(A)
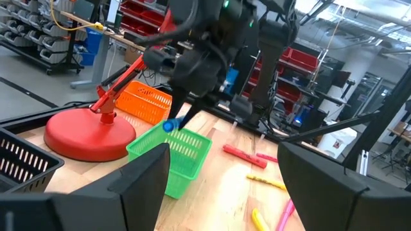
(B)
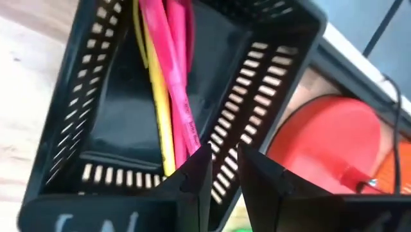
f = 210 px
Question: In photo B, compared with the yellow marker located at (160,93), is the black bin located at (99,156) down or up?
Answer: down

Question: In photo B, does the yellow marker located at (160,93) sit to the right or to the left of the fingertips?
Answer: left

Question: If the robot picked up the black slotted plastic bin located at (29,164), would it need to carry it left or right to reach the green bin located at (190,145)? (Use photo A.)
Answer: right

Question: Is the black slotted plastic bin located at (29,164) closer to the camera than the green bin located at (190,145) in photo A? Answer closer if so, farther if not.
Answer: closer

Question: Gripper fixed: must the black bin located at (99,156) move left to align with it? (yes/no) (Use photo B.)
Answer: No

